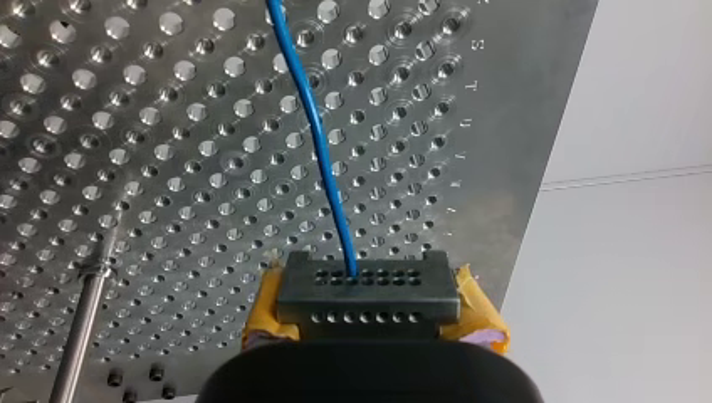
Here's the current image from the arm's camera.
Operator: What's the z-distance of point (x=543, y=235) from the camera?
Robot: Maybe 1.129 meters.
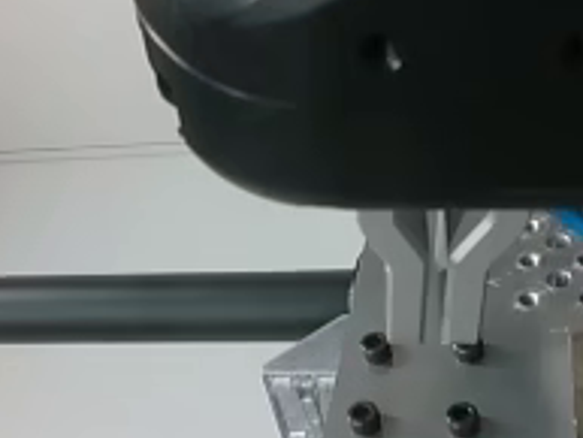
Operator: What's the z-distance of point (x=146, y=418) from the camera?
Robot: Maybe 1.259 meters.
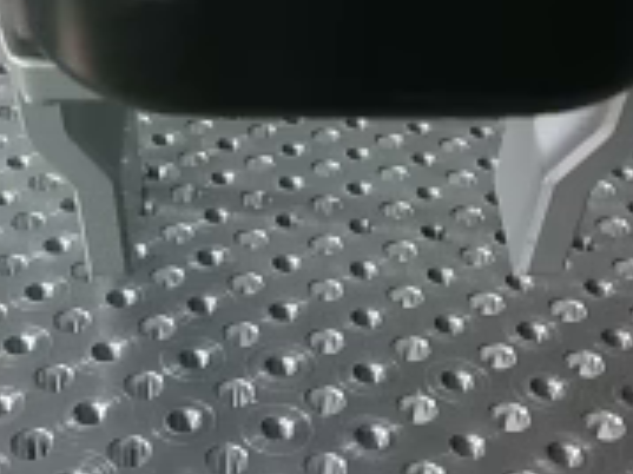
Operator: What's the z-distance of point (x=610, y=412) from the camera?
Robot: Maybe 0.243 meters.
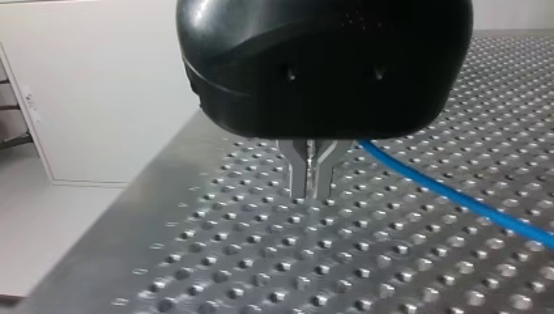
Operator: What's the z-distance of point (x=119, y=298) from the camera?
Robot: Maybe 0.192 meters.
